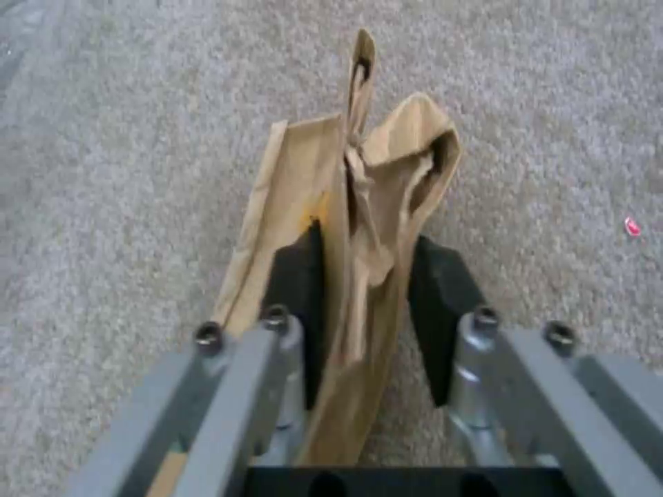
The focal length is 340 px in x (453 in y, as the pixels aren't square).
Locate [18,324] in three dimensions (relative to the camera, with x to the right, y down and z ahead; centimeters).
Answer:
(-15.7, 2.8, 16.7)

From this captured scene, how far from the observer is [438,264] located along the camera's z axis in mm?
104

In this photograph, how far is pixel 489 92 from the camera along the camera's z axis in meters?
0.185

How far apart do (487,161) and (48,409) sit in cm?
22.7

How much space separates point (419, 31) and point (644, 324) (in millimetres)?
158

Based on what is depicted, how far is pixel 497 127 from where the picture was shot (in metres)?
0.177

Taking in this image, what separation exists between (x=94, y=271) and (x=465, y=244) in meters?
0.186

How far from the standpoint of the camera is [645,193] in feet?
0.520

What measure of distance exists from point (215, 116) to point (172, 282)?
78 mm

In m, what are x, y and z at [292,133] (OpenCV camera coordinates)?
(-0.019, -0.041, 0.159)

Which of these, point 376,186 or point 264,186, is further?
point 264,186

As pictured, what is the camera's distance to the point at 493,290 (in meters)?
0.150

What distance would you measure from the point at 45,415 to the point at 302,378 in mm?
141

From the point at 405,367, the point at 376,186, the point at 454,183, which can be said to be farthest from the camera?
the point at 454,183

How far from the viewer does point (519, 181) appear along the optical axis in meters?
0.166

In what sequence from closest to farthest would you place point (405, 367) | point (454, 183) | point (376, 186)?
point (376, 186) < point (405, 367) < point (454, 183)

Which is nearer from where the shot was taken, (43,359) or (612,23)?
(43,359)

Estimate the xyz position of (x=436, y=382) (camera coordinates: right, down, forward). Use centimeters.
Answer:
(3.0, 2.9, 9.7)

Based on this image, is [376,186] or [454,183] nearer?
[376,186]

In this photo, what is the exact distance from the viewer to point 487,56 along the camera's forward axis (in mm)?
193

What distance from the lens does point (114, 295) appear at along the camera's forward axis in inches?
6.57

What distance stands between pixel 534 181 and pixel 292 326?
142 mm

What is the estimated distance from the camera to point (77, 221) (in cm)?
18.3
